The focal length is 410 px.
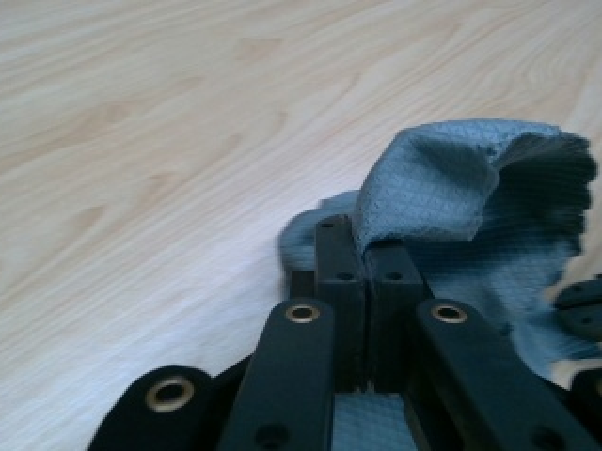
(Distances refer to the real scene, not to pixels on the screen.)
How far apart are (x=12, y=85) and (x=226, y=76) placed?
129 mm

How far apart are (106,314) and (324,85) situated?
0.188 meters

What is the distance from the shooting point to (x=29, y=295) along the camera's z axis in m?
0.179

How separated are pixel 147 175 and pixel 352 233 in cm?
14.9

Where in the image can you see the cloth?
(478, 188)

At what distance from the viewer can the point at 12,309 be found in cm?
17.6

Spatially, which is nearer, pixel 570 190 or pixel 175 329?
pixel 570 190

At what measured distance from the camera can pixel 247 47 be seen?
0.287 metres

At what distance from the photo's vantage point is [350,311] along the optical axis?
82 mm

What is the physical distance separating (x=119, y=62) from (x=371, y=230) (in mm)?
241

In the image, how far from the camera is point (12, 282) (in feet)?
0.597

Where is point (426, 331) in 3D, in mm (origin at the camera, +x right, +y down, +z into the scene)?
(21, 18, 68)

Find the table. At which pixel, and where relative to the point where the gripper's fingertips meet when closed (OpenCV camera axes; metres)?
(102,141), offset (-0.123, -0.055, 0.118)

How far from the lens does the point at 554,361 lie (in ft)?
0.568

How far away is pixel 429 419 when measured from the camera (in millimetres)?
68

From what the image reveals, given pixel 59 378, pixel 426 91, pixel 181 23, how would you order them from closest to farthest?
pixel 59 378, pixel 426 91, pixel 181 23

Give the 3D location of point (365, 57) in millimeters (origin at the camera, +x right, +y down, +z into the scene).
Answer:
(46, -120, 289)

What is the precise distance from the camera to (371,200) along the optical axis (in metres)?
0.108

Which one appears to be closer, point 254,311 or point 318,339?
point 318,339
